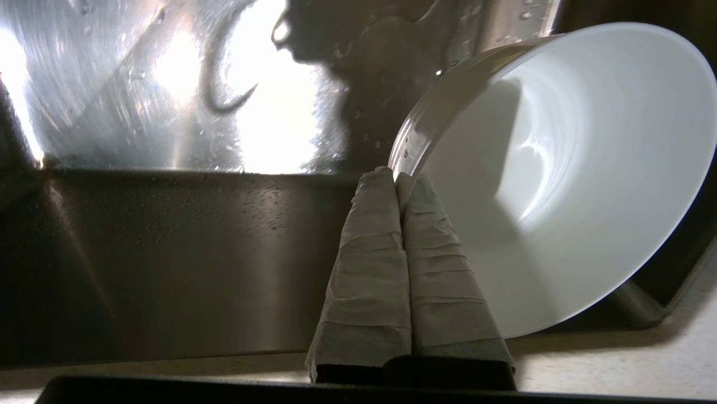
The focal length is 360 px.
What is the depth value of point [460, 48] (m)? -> Close to 0.330 metres.
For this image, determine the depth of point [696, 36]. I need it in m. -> Its depth is about 0.224 metres.
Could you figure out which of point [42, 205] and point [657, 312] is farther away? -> Point [42, 205].
